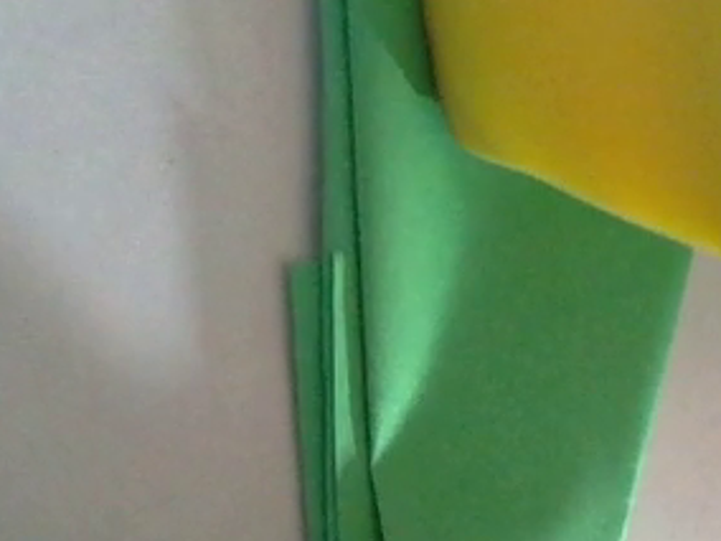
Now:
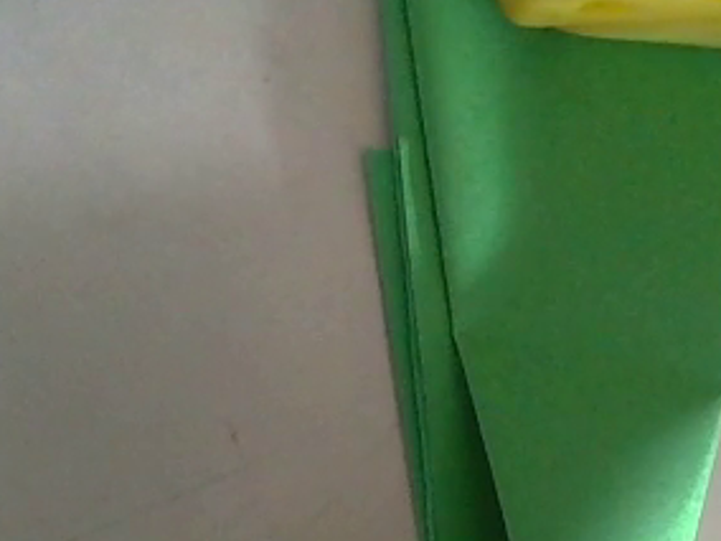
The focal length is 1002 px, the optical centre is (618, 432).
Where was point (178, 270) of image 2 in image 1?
[41, 375]
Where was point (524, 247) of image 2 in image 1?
[437, 370]
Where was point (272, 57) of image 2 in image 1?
[182, 133]
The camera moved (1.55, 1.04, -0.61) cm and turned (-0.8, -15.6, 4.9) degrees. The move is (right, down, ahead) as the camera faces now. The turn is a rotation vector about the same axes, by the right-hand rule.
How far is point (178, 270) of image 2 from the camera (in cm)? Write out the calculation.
In image 1: (41, 375)
Lens distortion: small
Without the rotation = (41, 375) rotated by (0.8, 15.6, -4.9) degrees = (359, 401)
Disparity in x = 359 - 178 = 181 px
Pixels from centre = 359 - 618 = -259 px
Depth = (focal length · move right - pixels from centre · move ahead) / disparity = (1002 · 1.55 - (-259) · (-0.61)) / 181 = (1553.1 - 157.99) / 181 = 1395.11 / 181 = 7.7 cm
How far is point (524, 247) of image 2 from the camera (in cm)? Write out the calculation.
In image 1: (437, 370)
Lens distortion: small
Without the rotation = (437, 370) rotated by (0.8, 15.6, -4.9) degrees = (706, 361)
Disparity in x = 706 - 524 = 182 px
Pixels from centre = 706 - 618 = 88 px
Depth = (focal length · move right - pixels from centre · move ahead) / disparity = (1002 · 1.55 - 88 · (-0.61)) / 182 = (1553.1 - (-53.68)) / 182 = 1606.78 / 182 = 8.8 cm
